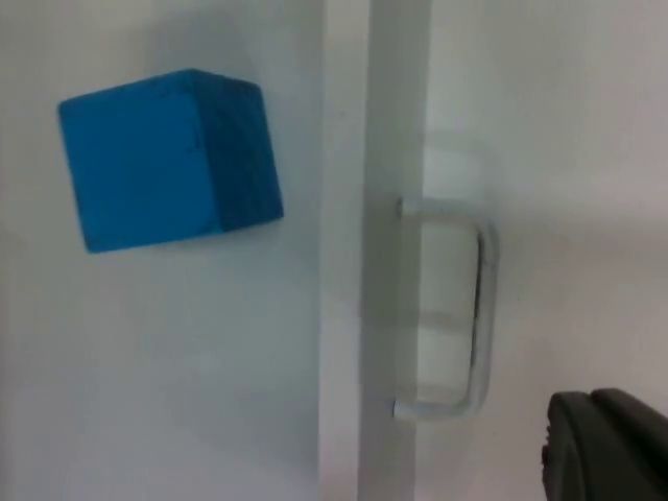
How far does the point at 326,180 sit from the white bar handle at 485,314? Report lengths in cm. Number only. 8.1
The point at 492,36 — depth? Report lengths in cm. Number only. 20.8
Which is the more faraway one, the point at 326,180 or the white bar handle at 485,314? white bar handle at 485,314
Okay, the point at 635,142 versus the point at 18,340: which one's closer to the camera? point at 635,142
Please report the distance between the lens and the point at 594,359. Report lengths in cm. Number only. 20.5
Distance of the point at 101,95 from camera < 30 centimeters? yes
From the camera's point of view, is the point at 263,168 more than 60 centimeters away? no
